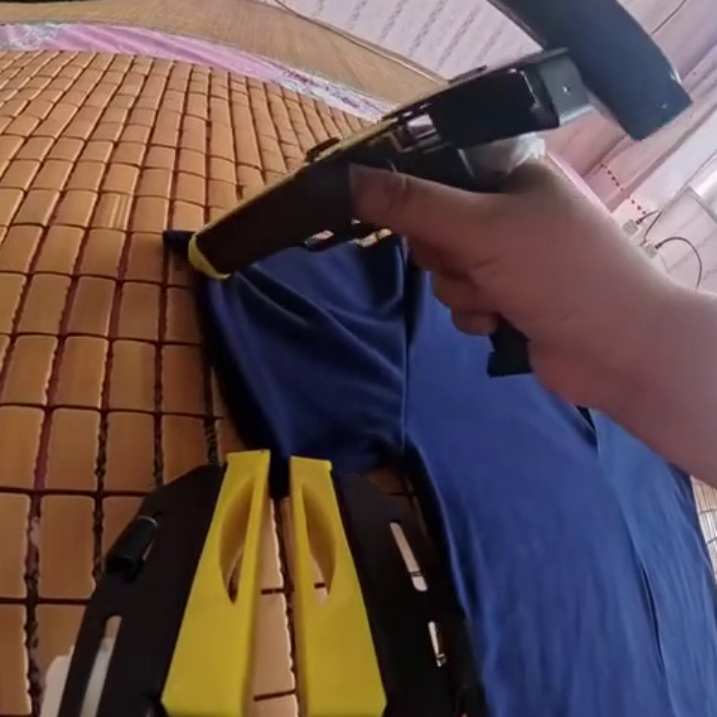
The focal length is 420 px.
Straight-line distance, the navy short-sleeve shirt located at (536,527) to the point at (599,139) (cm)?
256
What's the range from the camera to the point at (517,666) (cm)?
20
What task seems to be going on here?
Someone seems to be folding or straightening a blue shirt with handheld grippers.
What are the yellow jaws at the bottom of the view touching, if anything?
The edge of a blue shirt sleeve
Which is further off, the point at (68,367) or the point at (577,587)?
point at (577,587)
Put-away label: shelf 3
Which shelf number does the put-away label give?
Shelf 3
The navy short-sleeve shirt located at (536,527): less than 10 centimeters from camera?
no
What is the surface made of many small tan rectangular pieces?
It is a bamboo tile mat.
